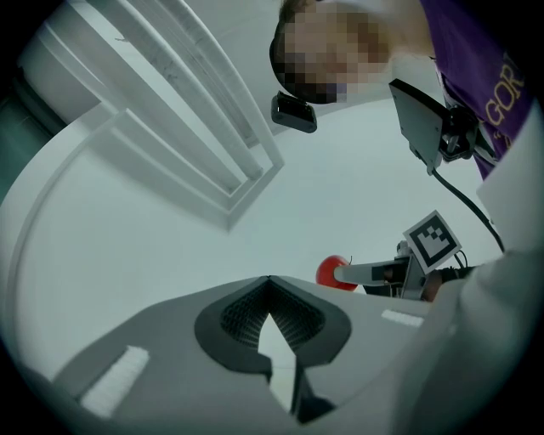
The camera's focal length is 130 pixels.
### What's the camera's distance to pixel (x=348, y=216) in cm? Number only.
59.4

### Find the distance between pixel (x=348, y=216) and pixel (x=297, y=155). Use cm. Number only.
60.5

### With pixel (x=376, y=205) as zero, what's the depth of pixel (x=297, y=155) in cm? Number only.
38.4

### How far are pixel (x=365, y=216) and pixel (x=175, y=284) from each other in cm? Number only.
91.7

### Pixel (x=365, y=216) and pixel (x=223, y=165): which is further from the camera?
pixel (x=223, y=165)

